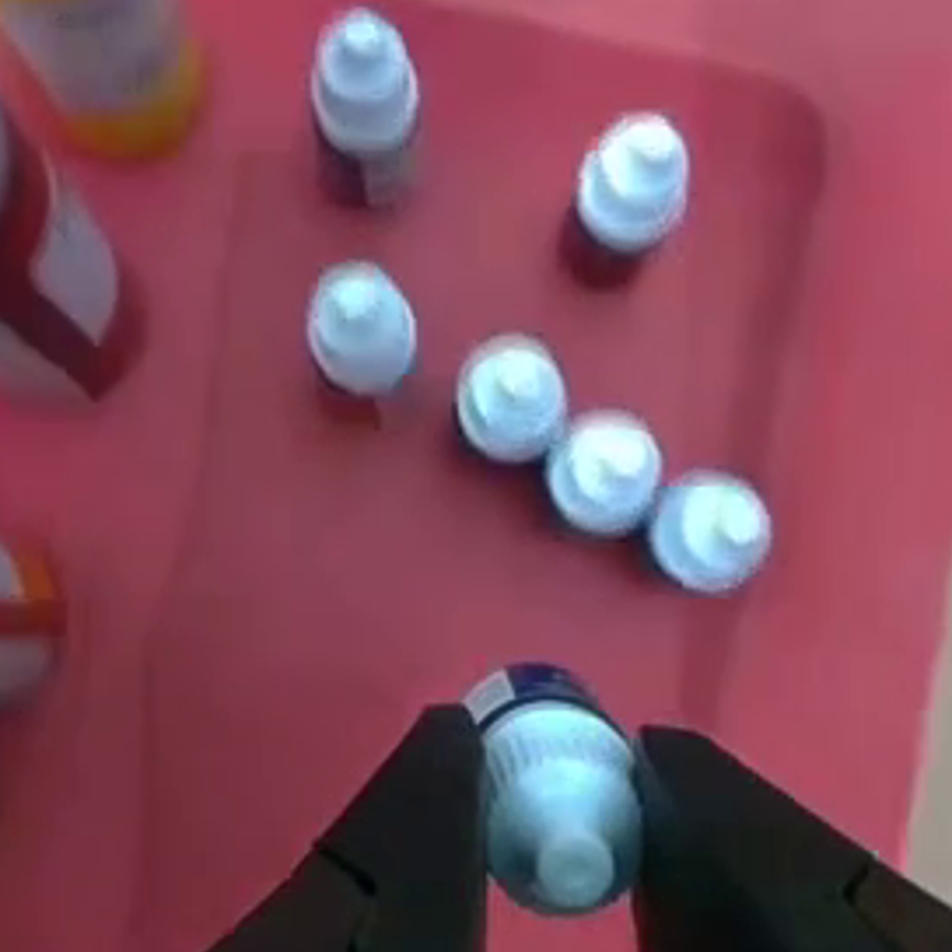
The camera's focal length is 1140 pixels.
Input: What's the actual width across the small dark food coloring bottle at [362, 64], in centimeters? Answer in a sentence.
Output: Measured across, the small dark food coloring bottle at [362, 64] comes to 1.7 centimeters.
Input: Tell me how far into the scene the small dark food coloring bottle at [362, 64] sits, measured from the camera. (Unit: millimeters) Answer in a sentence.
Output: The range from the camera to the small dark food coloring bottle at [362, 64] is 176 millimeters.
